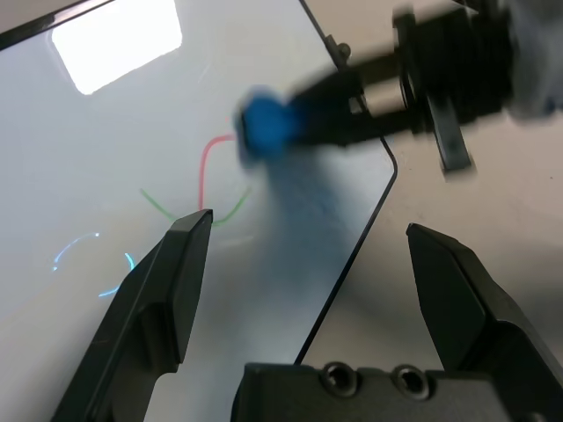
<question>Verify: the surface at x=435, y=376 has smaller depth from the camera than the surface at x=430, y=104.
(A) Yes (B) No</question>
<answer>A</answer>
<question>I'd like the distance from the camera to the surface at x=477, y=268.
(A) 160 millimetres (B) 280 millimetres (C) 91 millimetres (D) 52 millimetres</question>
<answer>C</answer>
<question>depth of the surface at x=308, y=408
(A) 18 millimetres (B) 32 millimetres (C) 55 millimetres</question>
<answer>C</answer>
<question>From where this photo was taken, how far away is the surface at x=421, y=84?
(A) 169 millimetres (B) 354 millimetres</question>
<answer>A</answer>
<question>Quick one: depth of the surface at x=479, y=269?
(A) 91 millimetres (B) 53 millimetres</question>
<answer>A</answer>
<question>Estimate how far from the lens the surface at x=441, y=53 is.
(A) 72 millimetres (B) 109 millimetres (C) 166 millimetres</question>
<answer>C</answer>
